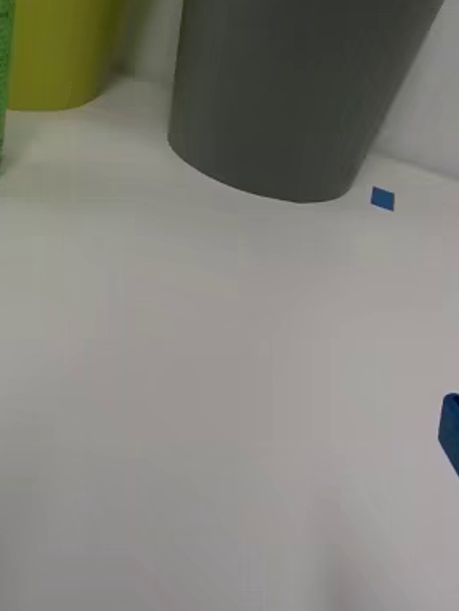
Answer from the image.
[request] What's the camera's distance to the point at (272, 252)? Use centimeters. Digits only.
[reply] 39.2
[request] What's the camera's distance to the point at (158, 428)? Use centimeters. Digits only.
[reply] 25.7
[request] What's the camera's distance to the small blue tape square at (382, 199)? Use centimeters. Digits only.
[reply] 50.8
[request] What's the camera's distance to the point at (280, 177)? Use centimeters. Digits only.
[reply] 44.4
